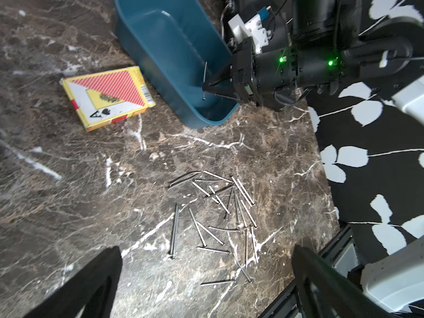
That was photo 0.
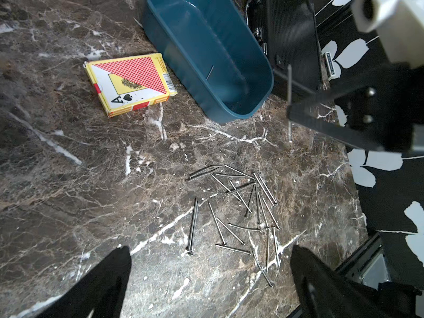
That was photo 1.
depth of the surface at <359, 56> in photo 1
60.9 centimetres
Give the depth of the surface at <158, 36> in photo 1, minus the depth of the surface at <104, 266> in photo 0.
18.3 centimetres
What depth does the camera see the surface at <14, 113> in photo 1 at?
19.4 centimetres
